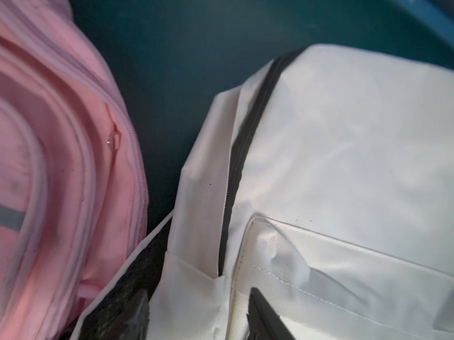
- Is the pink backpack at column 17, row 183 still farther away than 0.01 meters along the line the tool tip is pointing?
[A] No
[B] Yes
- B
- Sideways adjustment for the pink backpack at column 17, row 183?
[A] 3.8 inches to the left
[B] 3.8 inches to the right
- A
